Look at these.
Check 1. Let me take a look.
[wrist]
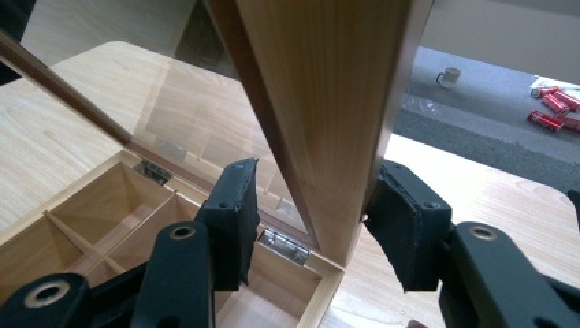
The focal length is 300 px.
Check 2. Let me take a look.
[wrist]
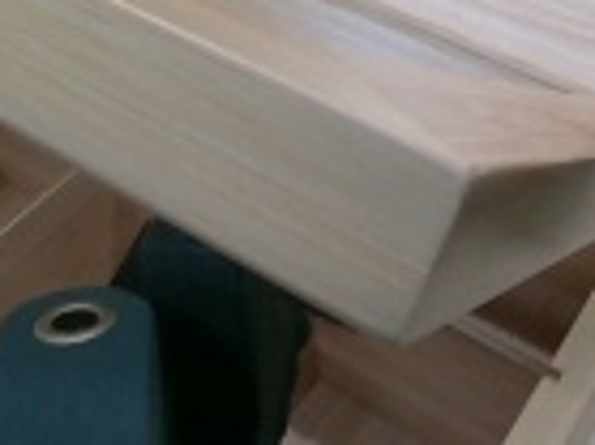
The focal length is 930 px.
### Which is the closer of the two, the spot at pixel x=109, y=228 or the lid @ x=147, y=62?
It's the lid @ x=147, y=62.

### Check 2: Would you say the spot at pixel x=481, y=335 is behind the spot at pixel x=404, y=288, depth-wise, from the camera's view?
yes

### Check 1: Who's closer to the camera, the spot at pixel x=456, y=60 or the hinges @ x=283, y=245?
The nearer one is the hinges @ x=283, y=245.

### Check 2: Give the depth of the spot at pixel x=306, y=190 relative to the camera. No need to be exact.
The depth is 64 millimetres.

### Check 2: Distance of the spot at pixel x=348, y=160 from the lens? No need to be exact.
I'd estimate 62 millimetres.

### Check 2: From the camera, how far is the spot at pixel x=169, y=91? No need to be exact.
The spot at pixel x=169, y=91 sits about 68 millimetres away.

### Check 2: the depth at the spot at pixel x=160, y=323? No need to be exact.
73 millimetres.

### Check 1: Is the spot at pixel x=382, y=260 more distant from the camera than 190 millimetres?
yes

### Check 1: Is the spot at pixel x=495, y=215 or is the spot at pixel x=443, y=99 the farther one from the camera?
The spot at pixel x=443, y=99, I'd say.

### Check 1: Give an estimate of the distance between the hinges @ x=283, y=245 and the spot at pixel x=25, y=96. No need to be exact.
Roughly 501 millimetres in a straight line.

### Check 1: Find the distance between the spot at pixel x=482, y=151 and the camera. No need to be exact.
That's 1390 millimetres.

